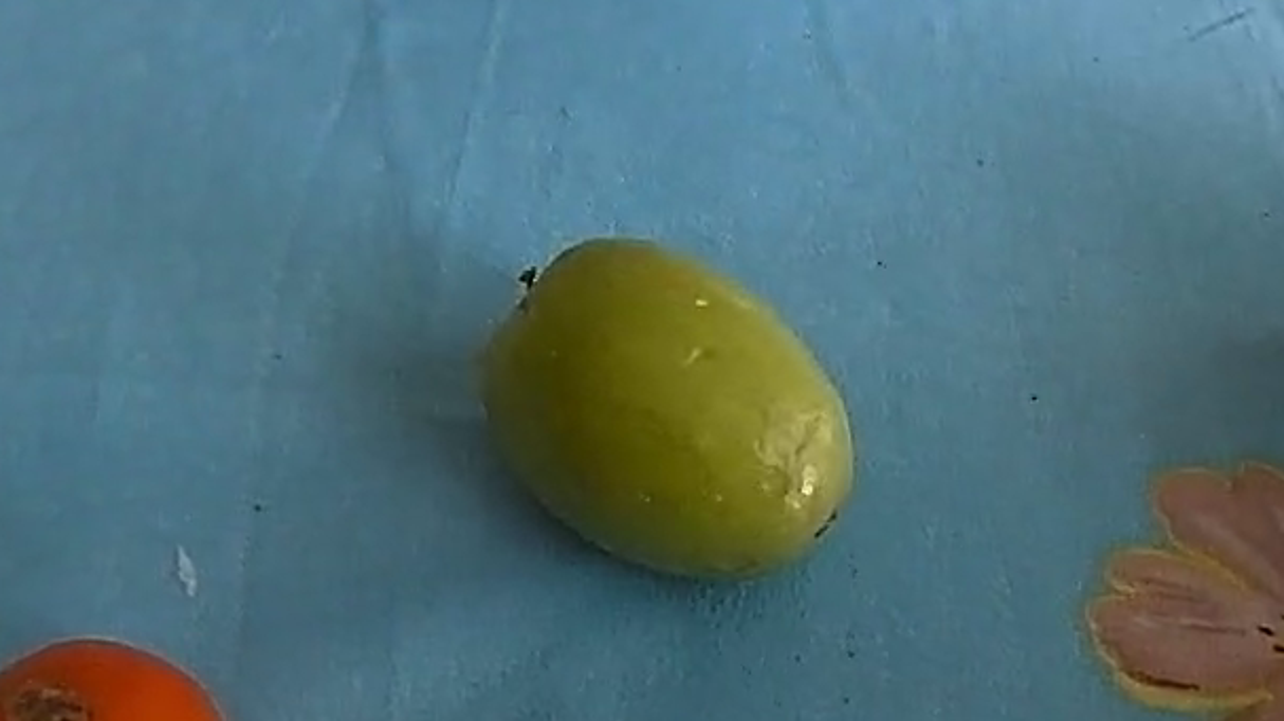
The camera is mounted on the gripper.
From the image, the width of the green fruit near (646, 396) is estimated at 0.049 m.
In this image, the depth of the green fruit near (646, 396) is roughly 0.158 m.
